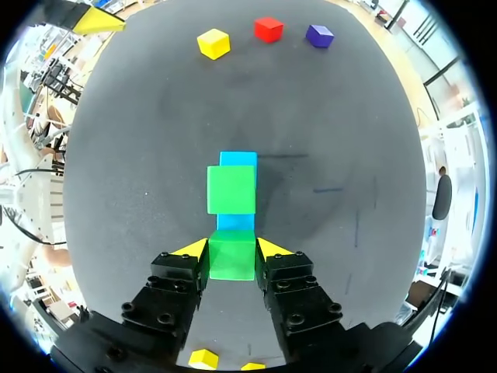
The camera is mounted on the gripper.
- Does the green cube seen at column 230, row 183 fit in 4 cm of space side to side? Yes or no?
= yes
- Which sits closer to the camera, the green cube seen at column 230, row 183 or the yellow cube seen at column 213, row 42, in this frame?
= green cube
